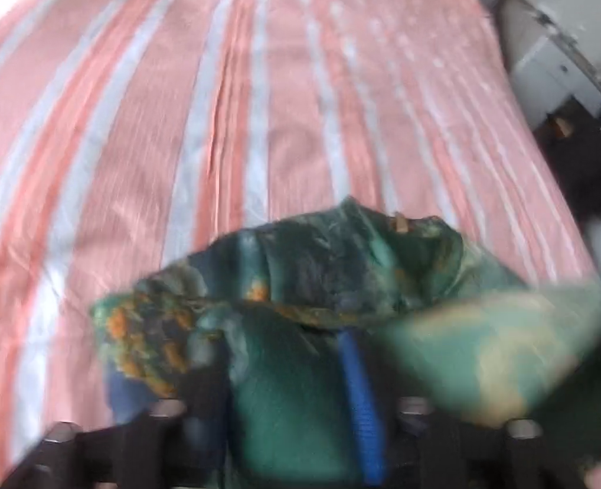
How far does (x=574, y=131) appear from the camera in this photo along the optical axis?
4.538 ft

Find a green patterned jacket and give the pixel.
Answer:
(339,268)

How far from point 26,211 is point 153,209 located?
0.420 feet

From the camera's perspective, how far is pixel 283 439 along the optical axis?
0.273ft

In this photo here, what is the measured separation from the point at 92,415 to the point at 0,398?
0.080 m

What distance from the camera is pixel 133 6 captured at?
47.2 cm

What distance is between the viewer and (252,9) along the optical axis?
23.96 inches

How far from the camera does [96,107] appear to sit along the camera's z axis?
1.136 feet

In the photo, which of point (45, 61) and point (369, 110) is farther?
point (369, 110)

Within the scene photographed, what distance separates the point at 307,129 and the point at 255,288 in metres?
0.269

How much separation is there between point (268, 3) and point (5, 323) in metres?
0.738

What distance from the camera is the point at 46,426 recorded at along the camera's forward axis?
200 mm

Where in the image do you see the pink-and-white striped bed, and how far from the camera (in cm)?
(173,90), 40.9 cm

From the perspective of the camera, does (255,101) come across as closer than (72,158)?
No

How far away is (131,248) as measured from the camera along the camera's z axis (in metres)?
0.303

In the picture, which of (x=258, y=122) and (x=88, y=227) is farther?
(x=258, y=122)

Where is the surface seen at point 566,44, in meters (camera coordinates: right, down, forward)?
(1.403, -1.038, 1.308)

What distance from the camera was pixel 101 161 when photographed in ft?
1.053

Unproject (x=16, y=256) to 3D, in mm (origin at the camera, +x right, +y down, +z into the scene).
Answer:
(-247, 10, 246)
